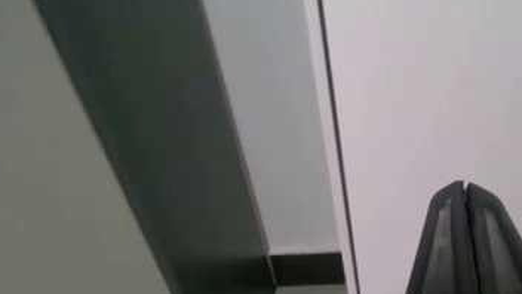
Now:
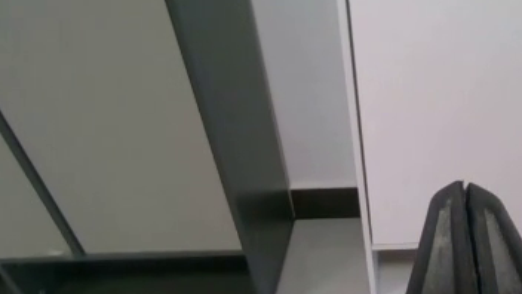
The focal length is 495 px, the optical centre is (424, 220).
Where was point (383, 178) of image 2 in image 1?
[380, 279]
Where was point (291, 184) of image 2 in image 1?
[270, 249]
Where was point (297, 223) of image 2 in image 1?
[279, 291]
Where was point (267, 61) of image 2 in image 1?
[237, 111]
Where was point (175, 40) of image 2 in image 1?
[90, 119]
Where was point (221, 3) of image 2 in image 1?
[167, 54]
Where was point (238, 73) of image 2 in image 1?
[193, 138]
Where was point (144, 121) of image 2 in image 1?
[59, 217]
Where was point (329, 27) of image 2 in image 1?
[313, 71]
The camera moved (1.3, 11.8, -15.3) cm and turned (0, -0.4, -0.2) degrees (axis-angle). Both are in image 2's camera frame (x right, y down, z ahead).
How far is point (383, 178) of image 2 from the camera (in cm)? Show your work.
In image 1: (380, 279)
Lens distortion: small
Corrected for the turn = (380, 279) rotated by (0, 0.4, 0.2) degrees = (383, 279)
Parallax in y = 279 - 178 = 101 px
Pixels from centre = 279 - 220 = 59 px
Depth = (focal length * move down - pixels from centre * move ahead) / parallax = (495 * 11.8 - 59 * (-15.3)) / 101 = (5841 - (-902.7)) / 101 = 6743.7 / 101 = 66.8 cm
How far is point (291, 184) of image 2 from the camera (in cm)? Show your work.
In image 1: (270, 249)
Lens distortion: small
Corrected for the turn = (270, 249) rotated by (0, 0.4, 0.2) degrees = (274, 248)
Parallax in y = 248 - 184 = 64 px
Pixels from centre = 248 - 220 = 28 px
Depth = (focal length * move down - pixels from centre * move ahead) / parallax = (495 * 11.8 - 28 * (-15.3)) / 64 = (5841 - (-428.4)) / 64 = 6269.4 / 64 = 98.0 cm
